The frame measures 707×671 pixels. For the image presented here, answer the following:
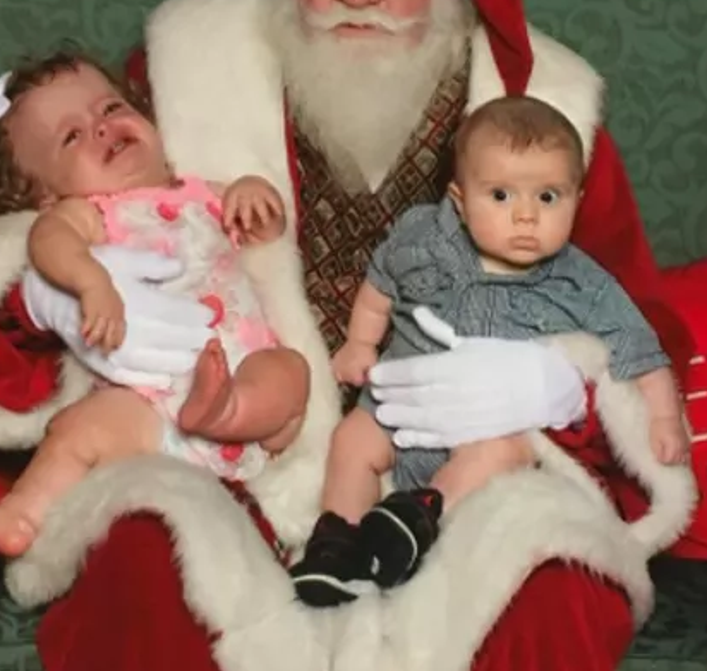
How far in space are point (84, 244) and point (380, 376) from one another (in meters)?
0.36

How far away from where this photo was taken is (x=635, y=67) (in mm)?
2800

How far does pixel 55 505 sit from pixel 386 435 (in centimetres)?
39

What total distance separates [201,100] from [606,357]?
0.59 m

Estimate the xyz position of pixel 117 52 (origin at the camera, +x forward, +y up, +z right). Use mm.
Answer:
(2779, 387, -323)

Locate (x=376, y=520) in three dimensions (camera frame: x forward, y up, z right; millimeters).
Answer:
(2061, -188, 24)

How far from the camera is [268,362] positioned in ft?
7.48

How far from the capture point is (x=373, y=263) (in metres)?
2.36

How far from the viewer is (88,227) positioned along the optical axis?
7.46 feet

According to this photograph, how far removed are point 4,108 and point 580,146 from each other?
674 millimetres

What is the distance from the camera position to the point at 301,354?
7.75 ft

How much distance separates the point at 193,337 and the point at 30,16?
2.34 feet

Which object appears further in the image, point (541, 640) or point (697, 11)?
point (697, 11)

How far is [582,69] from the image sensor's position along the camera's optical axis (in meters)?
2.53

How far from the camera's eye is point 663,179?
9.17 feet

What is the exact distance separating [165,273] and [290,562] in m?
0.36

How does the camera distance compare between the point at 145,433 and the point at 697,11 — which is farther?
the point at 697,11

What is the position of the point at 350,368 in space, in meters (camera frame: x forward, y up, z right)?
(2.36, -0.04, 0.00)

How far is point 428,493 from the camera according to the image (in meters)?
2.11

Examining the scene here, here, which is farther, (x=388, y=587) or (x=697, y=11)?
(x=697, y=11)

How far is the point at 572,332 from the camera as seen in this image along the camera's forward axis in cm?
227
